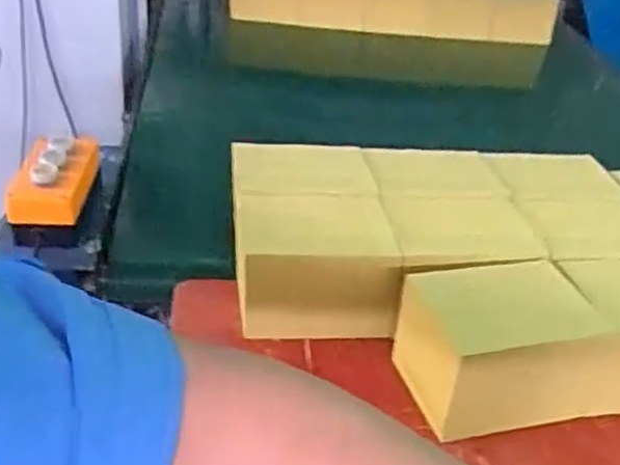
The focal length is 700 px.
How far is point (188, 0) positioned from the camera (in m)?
1.61

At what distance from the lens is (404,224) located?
0.78 metres

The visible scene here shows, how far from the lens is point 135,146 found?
3.324 ft

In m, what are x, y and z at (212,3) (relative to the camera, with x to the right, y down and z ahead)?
(-0.239, -0.563, 1.731)

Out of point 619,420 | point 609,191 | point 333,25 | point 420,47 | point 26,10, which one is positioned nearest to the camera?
point 619,420

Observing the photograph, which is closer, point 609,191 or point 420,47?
point 609,191

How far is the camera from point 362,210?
29.96 inches

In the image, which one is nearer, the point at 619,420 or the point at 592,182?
the point at 619,420

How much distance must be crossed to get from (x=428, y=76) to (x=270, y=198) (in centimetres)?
123.9

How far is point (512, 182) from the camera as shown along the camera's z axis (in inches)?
33.56

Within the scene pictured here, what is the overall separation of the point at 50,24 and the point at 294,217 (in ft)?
2.16

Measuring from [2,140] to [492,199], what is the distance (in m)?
0.89

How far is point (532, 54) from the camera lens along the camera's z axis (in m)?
1.89

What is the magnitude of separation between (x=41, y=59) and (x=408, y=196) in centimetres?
73.9

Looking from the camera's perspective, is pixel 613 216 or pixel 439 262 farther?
pixel 613 216

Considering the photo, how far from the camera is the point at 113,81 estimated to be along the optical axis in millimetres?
1186

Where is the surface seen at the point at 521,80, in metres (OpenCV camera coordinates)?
(0.605, -0.434, 1.995)

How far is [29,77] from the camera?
1209 millimetres

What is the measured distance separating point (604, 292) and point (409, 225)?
0.702 feet

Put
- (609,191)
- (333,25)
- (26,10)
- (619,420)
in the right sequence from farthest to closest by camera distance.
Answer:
(333,25), (26,10), (609,191), (619,420)

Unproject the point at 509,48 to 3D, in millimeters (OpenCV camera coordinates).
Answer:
(530, -490, 1860)

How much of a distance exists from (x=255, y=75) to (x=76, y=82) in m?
0.71

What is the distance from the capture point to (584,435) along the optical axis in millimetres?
677
